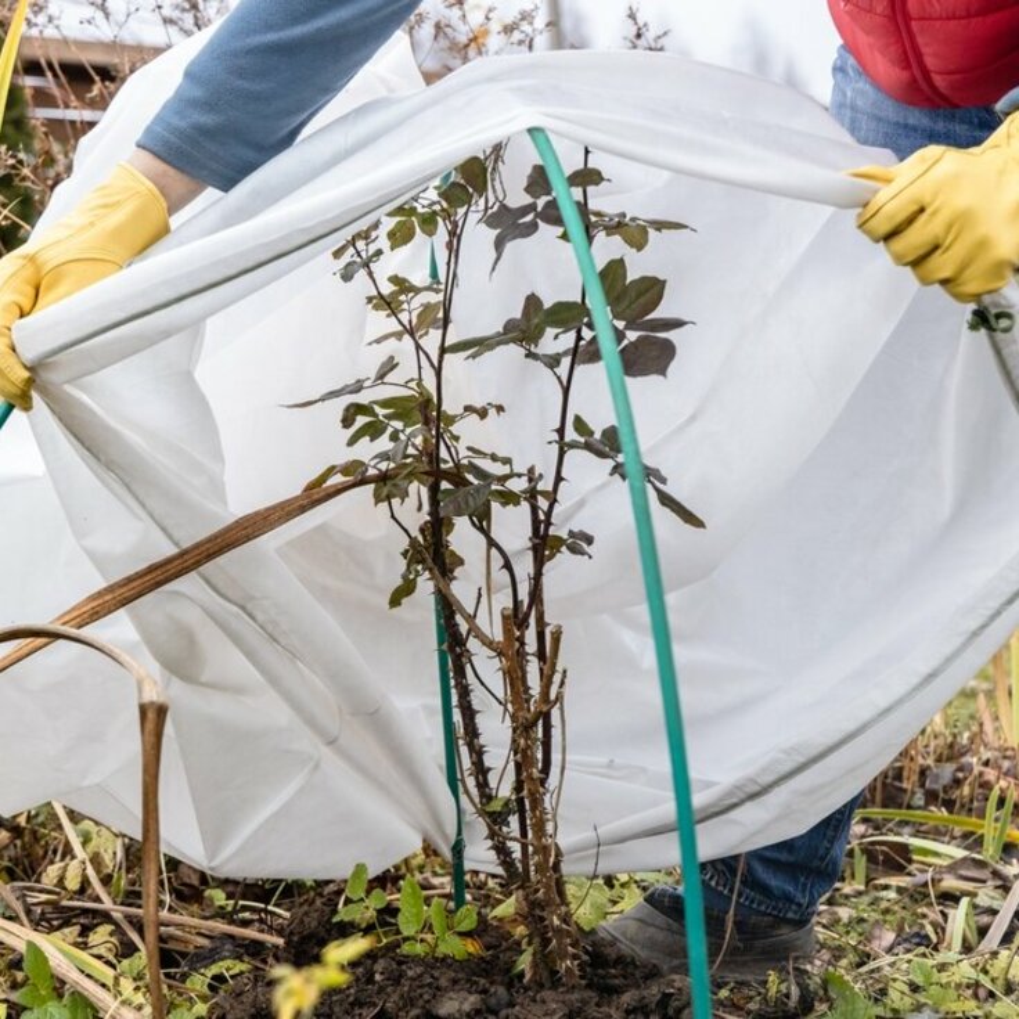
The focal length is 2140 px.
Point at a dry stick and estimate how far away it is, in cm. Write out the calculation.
Position in the image: (539, 827)
Endpoints: (506, 608), (564, 982)
Span in pixels = sqrt((564 - 506)**2 + (982 - 608)**2) = 378 px
Real span ~ 36.3 cm
Distance from the camera = focal length * real span / span in pixels = 2140 * 36.3 / 378 = 205.5 cm
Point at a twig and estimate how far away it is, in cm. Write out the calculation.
Position in the image: (179, 921)
Endpoints: (54, 902), (284, 943)
Span in pixels = sqrt((284 - 54)**2 + (943 - 902)**2) = 234 px
Real span ~ 25.6 cm
Distance from the camera = focal length * real span / span in pixels = 2140 * 25.6 / 234 = 234.1 cm
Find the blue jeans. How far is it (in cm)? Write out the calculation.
Position in the image: (825, 843)
Endpoints: (770, 913), (902, 110)
Span in pixels = sqrt((902 - 770)**2 + (913 - 110)**2) = 814 px
Real span ~ 88.2 cm
Distance from the camera = focal length * real span / span in pixels = 2140 * 88.2 / 814 = 231.9 cm
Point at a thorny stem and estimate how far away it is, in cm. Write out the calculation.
Position in the image: (562, 447)
Endpoints: (525, 622), (587, 148)
Span in pixels = sqrt((587 - 525)**2 + (622 - 148)**2) = 478 px
Real span ~ 45.1 cm
Distance from the camera = focal length * real span / span in pixels = 2140 * 45.1 / 478 = 201.9 cm
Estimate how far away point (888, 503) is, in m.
2.21
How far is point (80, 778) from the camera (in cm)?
218.2
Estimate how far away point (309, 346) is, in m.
2.23
